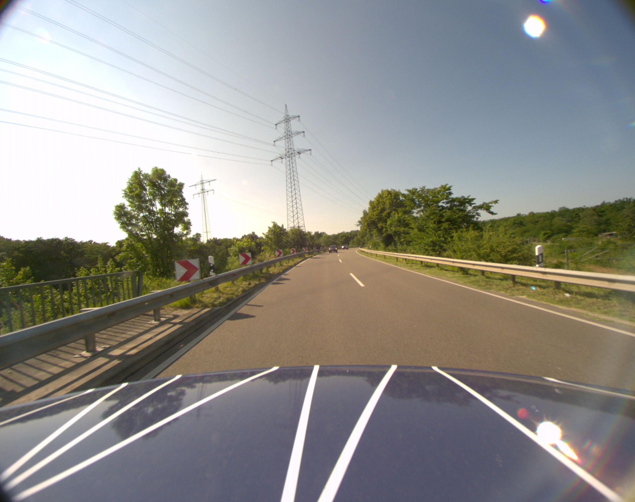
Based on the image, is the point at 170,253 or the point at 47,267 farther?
the point at 47,267

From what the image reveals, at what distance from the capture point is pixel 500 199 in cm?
1964

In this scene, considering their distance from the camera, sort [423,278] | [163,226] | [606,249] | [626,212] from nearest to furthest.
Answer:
1. [423,278]
2. [163,226]
3. [606,249]
4. [626,212]

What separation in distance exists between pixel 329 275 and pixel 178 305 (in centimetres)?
806

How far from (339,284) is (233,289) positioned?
13.4 ft

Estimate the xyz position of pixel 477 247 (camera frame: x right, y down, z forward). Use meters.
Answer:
(9.73, -0.20, 13.92)

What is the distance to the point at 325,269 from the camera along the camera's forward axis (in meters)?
14.9

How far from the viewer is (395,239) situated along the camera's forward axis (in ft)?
110

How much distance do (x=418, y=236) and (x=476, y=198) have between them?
6.66 metres

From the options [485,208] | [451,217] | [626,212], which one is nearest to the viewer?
[451,217]

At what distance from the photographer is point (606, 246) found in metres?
58.6

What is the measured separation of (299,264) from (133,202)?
11807 millimetres

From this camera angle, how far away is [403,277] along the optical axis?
10.8m

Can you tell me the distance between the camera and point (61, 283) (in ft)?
223

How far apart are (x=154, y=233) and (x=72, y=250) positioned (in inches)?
3526

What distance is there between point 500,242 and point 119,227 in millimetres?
21078

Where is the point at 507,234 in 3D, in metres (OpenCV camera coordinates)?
(11.48, -0.99, 13.80)

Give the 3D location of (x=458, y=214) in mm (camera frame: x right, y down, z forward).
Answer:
(11822, -3009, 19208)

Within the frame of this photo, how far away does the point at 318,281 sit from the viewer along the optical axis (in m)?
10.4

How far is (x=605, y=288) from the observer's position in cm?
451

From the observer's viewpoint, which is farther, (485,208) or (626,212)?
(626,212)

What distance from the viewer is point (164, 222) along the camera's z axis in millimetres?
13044

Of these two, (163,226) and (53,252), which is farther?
(53,252)
